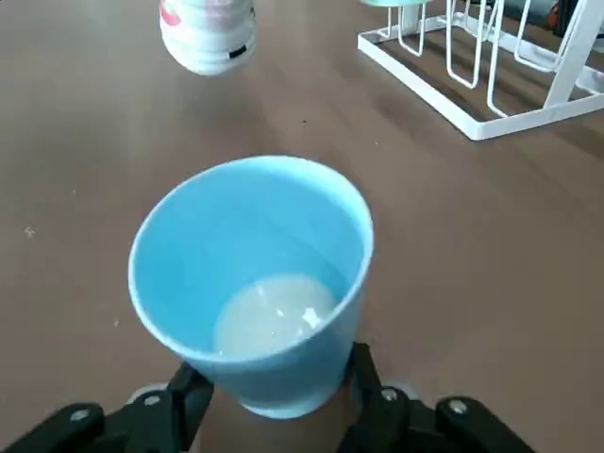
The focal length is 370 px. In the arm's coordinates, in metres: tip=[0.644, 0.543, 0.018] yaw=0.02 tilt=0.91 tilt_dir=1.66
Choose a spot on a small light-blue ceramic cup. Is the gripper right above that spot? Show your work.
Small light-blue ceramic cup: pixel (250, 282)
Where the gripper would land: (283, 356)
Offset right in the picture ≈ -0.014 m
Offset up in the picture ≈ 0.028 m
Picture right, in the arm's axes = (cos(yaw), sin(yaw)) = (cos(0.02), sin(0.02)) = (1.000, 0.020)
Picture up, in the arm's axes = (-sin(yaw), cos(yaw)) = (-0.020, 1.000)
Move = offset right × picture right + offset up × picture up = -0.014 × (1.000, 0.020) + 0.028 × (-0.020, 1.000) = (-0.015, 0.028) m
New position = tip + move = (0.644, 0.543) + (-0.015, 0.028) = (0.629, 0.571) m
Length of the move = √((-0.015)² + 0.028²) = 0.032 m
Lined up (within 0.02 m)? 0.032 ≥ 0.02, so no
